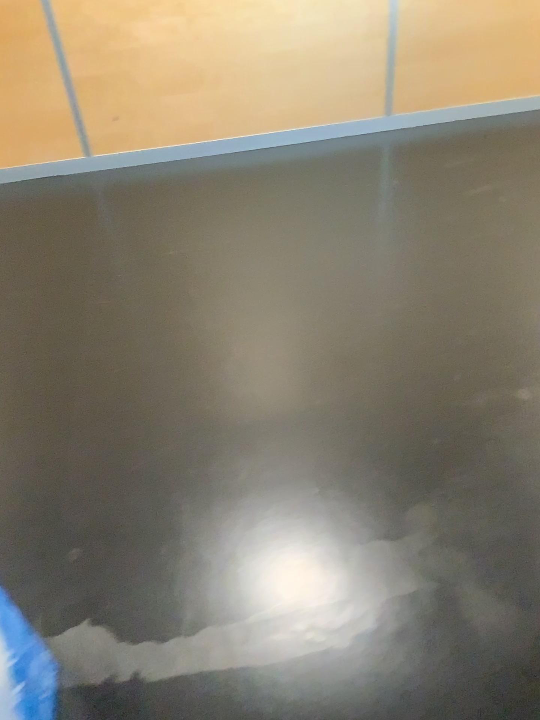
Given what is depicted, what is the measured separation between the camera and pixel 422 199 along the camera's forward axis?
8.97ft

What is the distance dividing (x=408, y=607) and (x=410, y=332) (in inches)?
38.2

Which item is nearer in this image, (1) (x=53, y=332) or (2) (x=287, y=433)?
(2) (x=287, y=433)

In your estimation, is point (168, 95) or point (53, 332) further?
point (168, 95)

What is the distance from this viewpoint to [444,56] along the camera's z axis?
315 cm

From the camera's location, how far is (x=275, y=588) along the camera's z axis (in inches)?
54.6

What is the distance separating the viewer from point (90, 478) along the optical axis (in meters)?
1.66

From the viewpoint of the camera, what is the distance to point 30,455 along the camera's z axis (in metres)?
1.74

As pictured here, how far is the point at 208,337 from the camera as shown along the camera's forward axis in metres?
2.09

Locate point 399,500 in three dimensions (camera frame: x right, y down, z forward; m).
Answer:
(0.34, 0.38, 1.54)

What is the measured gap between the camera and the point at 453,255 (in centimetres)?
237

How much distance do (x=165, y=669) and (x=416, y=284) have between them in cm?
155

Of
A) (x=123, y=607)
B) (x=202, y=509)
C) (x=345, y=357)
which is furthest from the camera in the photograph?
(x=345, y=357)

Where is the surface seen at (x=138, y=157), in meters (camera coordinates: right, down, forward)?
(-0.71, -1.05, 3.22)

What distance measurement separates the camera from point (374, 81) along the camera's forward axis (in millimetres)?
3172

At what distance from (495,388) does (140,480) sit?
42.6 inches

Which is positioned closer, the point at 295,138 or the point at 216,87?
the point at 216,87

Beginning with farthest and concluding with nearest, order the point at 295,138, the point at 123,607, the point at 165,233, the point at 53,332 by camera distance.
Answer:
the point at 295,138 → the point at 165,233 → the point at 53,332 → the point at 123,607

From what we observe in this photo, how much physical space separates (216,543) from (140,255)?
144 centimetres

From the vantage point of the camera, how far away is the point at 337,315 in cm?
213

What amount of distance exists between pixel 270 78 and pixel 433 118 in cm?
95

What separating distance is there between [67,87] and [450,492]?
2.63 m

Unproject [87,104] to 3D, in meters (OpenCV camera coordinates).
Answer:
(-0.92, -1.26, 3.02)
